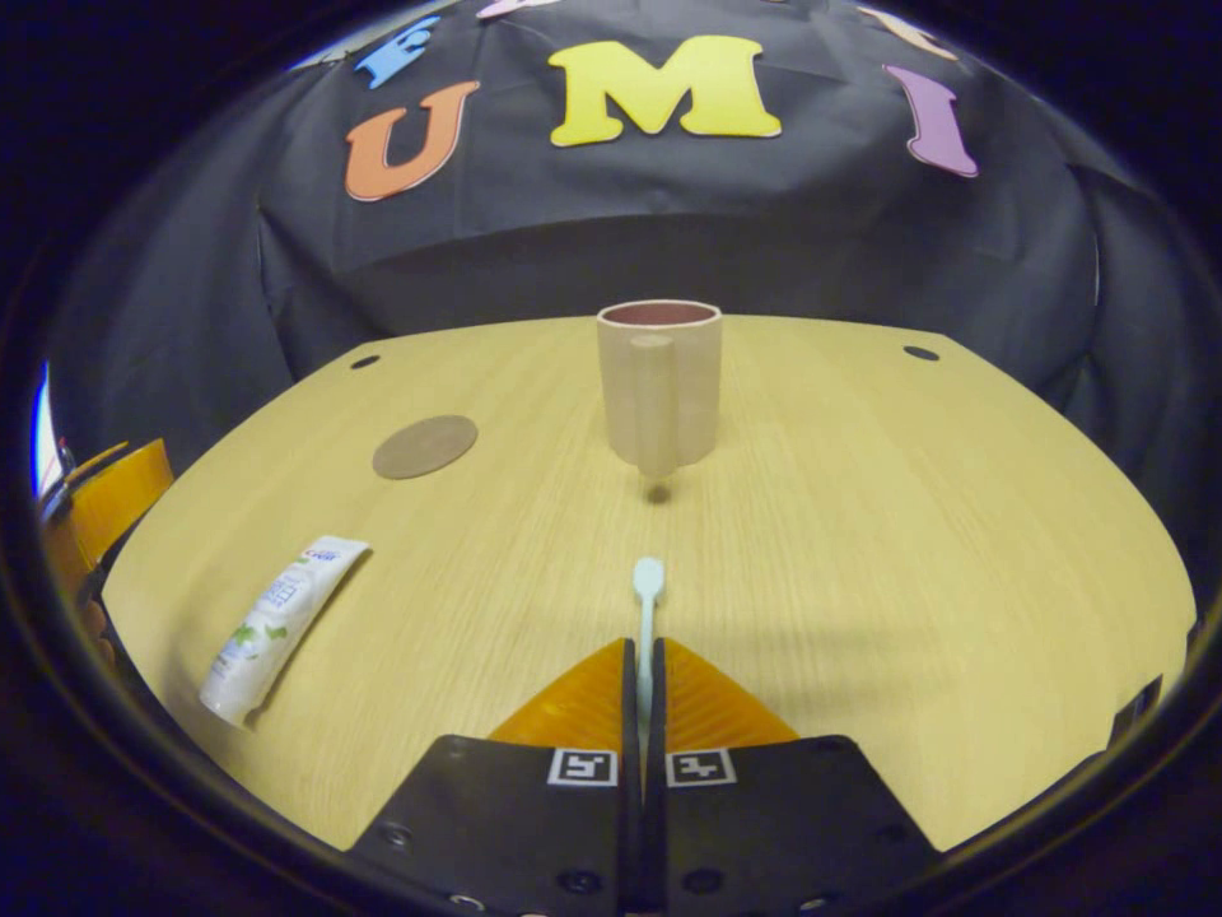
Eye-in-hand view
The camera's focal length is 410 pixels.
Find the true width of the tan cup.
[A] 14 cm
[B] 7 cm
B
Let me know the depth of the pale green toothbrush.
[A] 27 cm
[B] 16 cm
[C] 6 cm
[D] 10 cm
B
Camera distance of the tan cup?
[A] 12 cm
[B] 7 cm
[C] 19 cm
C
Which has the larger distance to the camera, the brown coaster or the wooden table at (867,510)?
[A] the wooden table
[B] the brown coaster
B
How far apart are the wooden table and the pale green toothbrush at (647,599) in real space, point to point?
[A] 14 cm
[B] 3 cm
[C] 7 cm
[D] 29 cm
A
